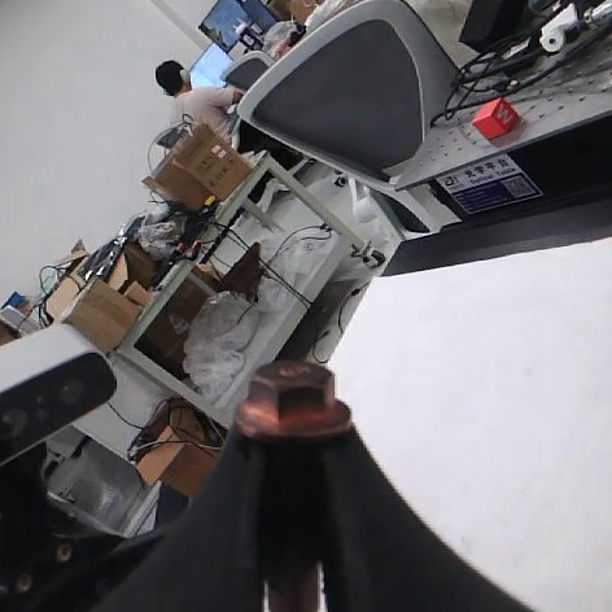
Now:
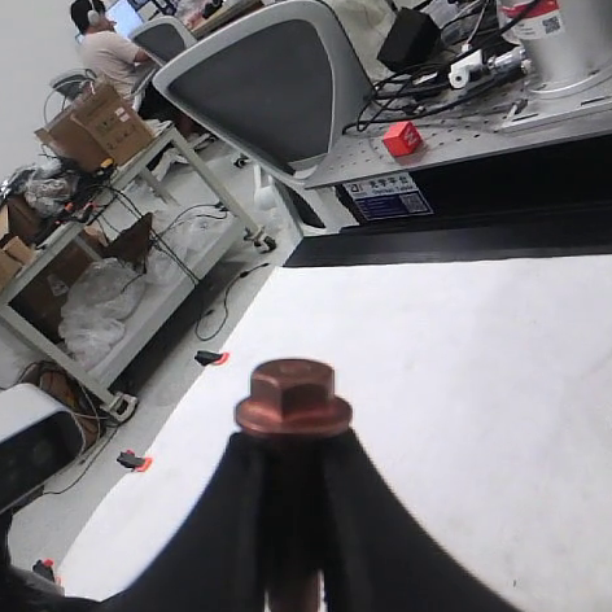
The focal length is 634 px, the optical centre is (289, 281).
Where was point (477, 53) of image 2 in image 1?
[570, 9]
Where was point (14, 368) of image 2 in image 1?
[147, 407]
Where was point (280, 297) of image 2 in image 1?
[382, 307]
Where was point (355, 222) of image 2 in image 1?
[457, 218]
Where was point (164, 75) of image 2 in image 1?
[246, 103]
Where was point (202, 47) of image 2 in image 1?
[280, 66]
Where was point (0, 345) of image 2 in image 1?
[132, 386]
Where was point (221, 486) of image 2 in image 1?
on the gripper
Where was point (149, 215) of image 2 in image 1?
[256, 245]
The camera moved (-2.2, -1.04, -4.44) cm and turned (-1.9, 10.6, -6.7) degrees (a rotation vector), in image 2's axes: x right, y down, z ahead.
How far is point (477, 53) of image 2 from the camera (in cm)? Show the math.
Same point in image 1: (570, 9)
Lens distortion: small
Corrected for the turn = (570, 9) rotated by (1.9, -10.6, 6.7) degrees = (471, 29)
Disparity in y = 29 - 53 = -24 px
Pixels from centre = 29 - 281 = -252 px
Depth = (focal length × move down - pixels from centre × move ahead) / disparity = (634 × (-1.04) - (-252) × (-4.44)) / (-24) = (-659.36 - 1118.88) / (-24) = -1778.24 / (-24) = 74.1 cm
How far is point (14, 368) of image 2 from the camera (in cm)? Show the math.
Same point in image 1: (147, 407)
Lens distortion: small
Corrected for the turn = (147, 407) rotated by (1.9, -10.6, 6.7) degrees = (5, 367)
Disparity in x = 5 - 14 = -9 px, too small to triangulate
Depth ≈ 233.1 cm
